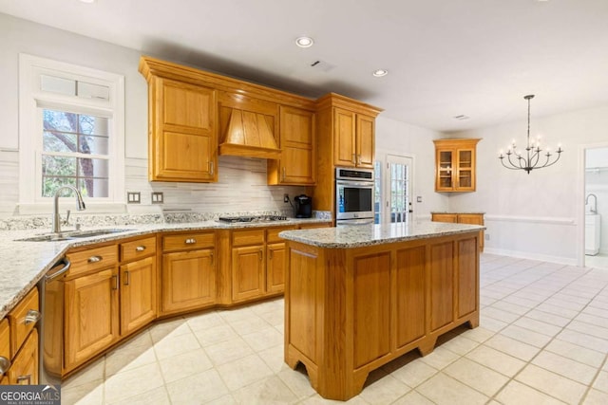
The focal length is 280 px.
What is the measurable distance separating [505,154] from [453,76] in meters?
3.05

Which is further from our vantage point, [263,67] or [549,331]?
[263,67]

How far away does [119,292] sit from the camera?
86.0 inches

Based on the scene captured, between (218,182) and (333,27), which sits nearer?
(333,27)

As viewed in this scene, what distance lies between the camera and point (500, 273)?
4.39 m

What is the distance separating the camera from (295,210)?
3986mm

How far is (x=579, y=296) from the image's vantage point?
338 cm

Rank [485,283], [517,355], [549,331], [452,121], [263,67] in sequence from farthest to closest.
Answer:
[452,121] > [485,283] > [263,67] > [549,331] > [517,355]

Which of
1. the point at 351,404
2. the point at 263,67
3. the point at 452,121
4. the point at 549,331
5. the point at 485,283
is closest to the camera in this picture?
the point at 351,404

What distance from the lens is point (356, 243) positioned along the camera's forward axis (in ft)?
5.41

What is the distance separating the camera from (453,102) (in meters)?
4.52

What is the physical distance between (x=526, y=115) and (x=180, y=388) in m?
6.44

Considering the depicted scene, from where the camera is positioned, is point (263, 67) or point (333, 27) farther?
point (263, 67)

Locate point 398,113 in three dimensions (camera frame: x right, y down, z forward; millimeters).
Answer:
(1691, -1598, 5082)

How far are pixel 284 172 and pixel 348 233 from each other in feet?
5.86

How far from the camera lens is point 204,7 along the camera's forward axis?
7.45 ft

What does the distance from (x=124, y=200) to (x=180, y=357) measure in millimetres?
1668

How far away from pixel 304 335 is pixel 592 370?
198 centimetres

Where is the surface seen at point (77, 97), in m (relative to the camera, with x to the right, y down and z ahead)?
(-2.12, -0.99, 2.65)

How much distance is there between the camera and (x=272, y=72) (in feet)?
11.3

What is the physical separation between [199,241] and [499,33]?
3.42 metres

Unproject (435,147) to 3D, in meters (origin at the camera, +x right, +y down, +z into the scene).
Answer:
(2.90, -1.21, 6.26)

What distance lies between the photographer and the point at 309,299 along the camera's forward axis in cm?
180
